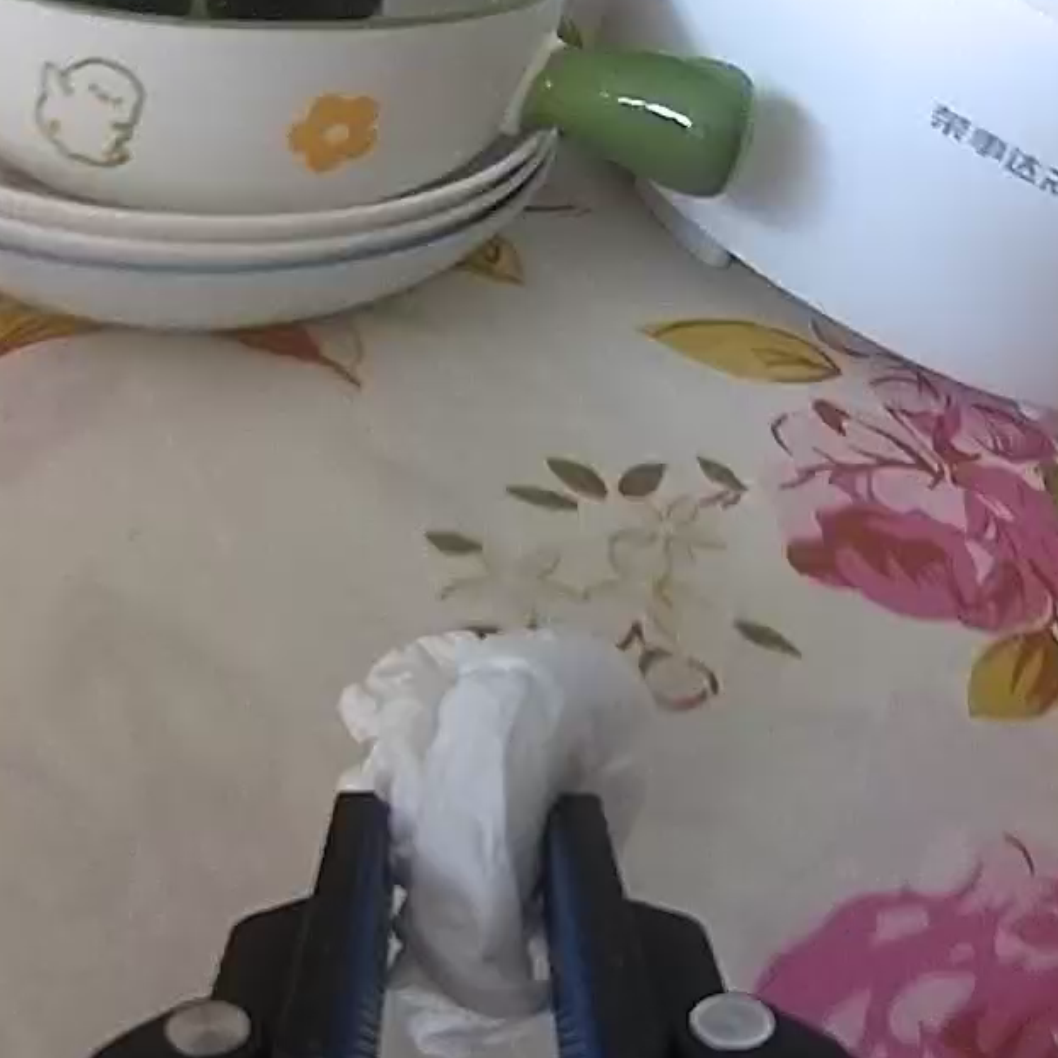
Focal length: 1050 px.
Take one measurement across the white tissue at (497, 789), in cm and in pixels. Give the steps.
Actual size ≈ 4.5 cm
Opposite edges: (492, 636), (505, 1016)
Apparent size = √((505 − 492)² + (1016 − 636)²) = 380 px
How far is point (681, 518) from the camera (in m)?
0.208
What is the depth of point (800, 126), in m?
0.217
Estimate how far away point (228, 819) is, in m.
0.151
